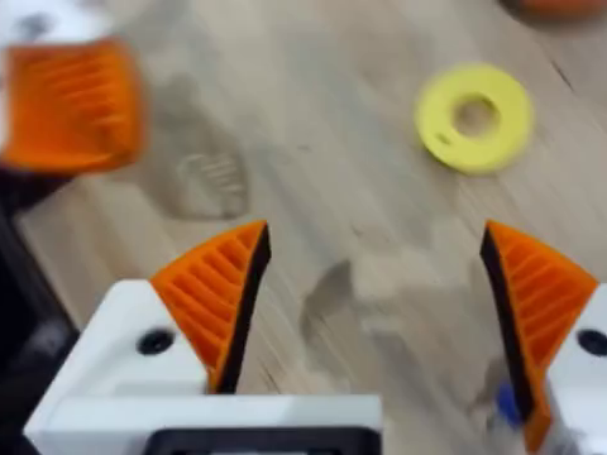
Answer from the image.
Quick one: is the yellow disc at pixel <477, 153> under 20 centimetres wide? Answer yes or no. yes
